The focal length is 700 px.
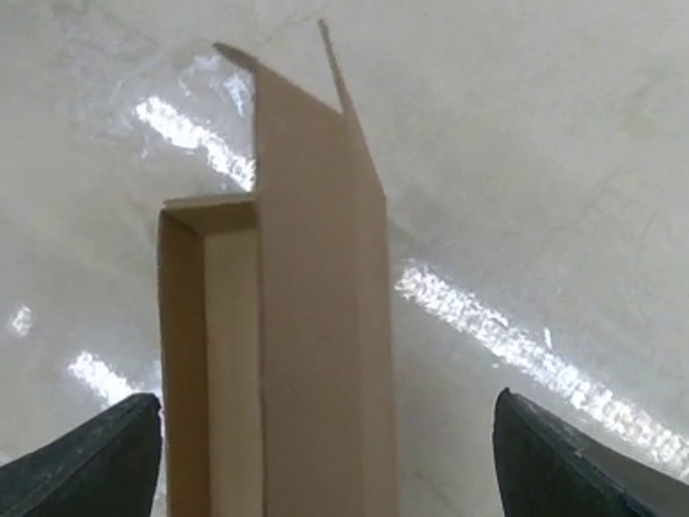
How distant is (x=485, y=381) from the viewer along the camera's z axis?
32.9 centimetres

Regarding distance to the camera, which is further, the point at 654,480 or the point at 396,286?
the point at 396,286

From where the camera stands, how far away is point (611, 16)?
1.134 feet

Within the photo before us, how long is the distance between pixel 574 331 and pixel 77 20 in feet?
0.977

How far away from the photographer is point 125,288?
0.352m

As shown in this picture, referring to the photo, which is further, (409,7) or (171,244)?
(409,7)

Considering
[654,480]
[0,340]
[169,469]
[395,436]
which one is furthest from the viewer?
[0,340]

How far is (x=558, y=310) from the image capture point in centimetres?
33.0

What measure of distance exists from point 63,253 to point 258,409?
130mm

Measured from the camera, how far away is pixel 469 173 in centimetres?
34.2

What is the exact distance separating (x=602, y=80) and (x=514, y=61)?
0.043 meters

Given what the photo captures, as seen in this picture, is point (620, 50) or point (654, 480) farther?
point (620, 50)

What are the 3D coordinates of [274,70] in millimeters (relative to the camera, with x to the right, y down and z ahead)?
(-35, -94, 359)

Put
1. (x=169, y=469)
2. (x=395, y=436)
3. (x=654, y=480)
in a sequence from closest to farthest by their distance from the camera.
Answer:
(x=654, y=480)
(x=169, y=469)
(x=395, y=436)

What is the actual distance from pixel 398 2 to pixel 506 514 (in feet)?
0.932

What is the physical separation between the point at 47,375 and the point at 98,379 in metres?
0.028

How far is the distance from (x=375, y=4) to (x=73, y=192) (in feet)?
0.591

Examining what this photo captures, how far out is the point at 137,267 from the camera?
0.353 m

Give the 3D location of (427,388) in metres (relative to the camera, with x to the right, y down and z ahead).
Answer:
(0.039, 0.062, 0.331)

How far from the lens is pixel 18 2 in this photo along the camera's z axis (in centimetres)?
37.8

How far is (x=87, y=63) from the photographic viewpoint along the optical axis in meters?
0.370

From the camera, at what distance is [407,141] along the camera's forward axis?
34.8 cm

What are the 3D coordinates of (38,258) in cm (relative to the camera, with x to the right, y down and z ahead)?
(-15.9, 0.0, 35.9)
